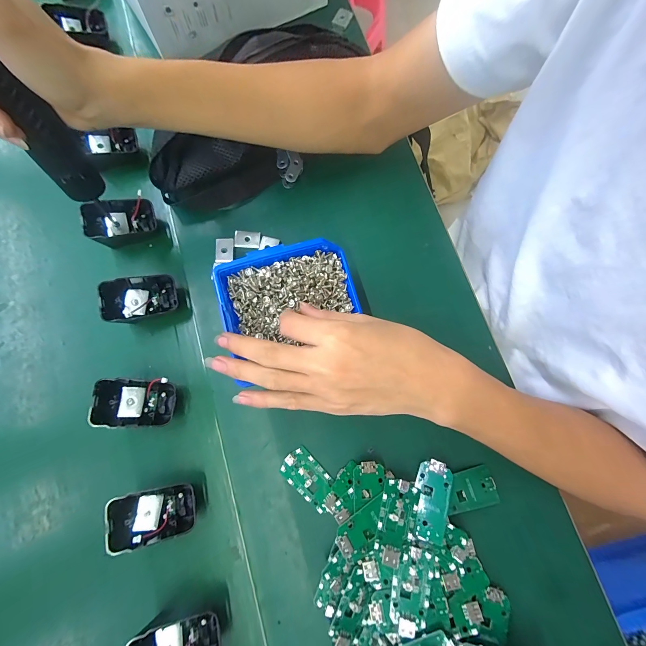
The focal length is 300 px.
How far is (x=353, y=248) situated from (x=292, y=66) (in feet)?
0.575

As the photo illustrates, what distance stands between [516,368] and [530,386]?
24 mm

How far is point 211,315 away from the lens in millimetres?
323

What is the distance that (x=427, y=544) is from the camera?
253 mm

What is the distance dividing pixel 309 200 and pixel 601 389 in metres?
0.330

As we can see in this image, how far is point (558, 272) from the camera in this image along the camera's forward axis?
23.9 centimetres

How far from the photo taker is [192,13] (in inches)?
13.33

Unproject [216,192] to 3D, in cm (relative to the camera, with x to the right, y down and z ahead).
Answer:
(-12.0, -14.7, 33.3)

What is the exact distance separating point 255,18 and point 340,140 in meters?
0.232

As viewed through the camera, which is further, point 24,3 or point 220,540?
point 220,540

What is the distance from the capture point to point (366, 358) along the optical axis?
0.199 metres

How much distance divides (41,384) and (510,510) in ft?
1.639

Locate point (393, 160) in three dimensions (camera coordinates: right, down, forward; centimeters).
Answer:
(8.1, -18.5, 33.7)

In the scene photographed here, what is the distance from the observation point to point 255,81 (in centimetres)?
25.6

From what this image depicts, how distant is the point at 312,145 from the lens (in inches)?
12.01

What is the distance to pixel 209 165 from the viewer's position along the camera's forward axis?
32.4 centimetres

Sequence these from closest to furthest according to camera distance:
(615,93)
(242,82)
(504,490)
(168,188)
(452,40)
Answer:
(615,93)
(452,40)
(242,82)
(504,490)
(168,188)

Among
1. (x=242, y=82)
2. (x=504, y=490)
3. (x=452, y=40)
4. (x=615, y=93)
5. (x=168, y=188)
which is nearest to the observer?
(x=615, y=93)

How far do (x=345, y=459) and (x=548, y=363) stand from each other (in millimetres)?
221

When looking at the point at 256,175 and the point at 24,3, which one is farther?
the point at 256,175

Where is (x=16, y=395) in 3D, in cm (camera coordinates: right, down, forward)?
(-33.4, 7.9, 32.3)

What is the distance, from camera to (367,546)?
25.4cm

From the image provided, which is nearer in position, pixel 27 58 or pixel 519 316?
pixel 27 58
